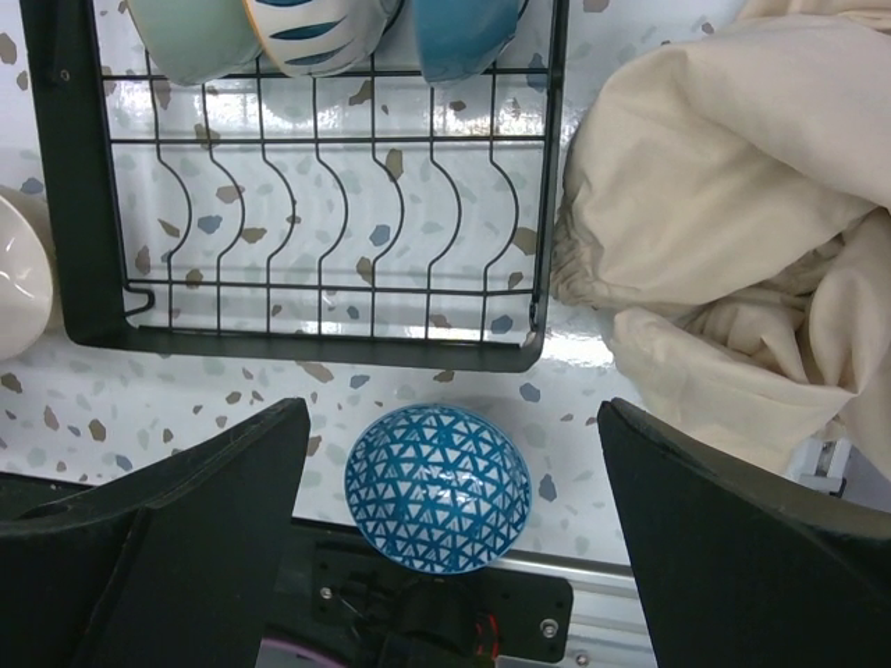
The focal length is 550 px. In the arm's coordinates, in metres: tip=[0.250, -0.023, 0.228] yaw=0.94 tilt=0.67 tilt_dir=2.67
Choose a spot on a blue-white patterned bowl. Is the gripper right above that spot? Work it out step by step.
Blue-white patterned bowl: at (440, 489)
Spot straight below the gripper: (496, 298)
Error right in the image ≈ -0.038 m
Error up in the image ≈ -0.135 m
Image right, in the arm's axes = (cos(yaw), sin(yaw)) = (cos(0.94), sin(0.94)) = (0.590, 0.808)
Image up, in the arm's axes = (-sin(yaw), cos(yaw)) = (-0.808, 0.590)
Move = error right × image right + error up × image up = -0.038 × (0.590, 0.808) + (-0.135) × (-0.808, 0.590) = (0.087, -0.110) m
Goal = tip + move = (0.250, -0.023) + (0.087, -0.110) = (0.337, -0.133) m
Distance to move = √(0.087² + (-0.110)²) = 0.140 m
Lined up (within 0.02 m)? 0.140 ≥ 0.02, so no
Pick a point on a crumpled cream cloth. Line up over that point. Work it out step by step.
Crumpled cream cloth: at (724, 210)
Spot straight below the gripper: (496, 298)
Error right in the image ≈ 0.117 m
Error up in the image ≈ 0.056 m
Image right, in the arm's axes = (cos(yaw), sin(yaw)) = (cos(0.94), sin(0.94)) = (0.590, 0.808)
Image up, in the arm's axes = (-sin(yaw), cos(yaw)) = (-0.808, 0.590)
Move = error right × image right + error up × image up = 0.117 × (0.590, 0.808) + 0.056 × (-0.808, 0.590) = (0.024, 0.128) m
Goal = tip + move = (0.250, -0.023) + (0.024, 0.128) = (0.274, 0.105) m
Distance to move = √(0.024² + 0.128²) = 0.130 m
Lined up before the move (within 0.02 m)? 0.130 ≥ 0.02, so no
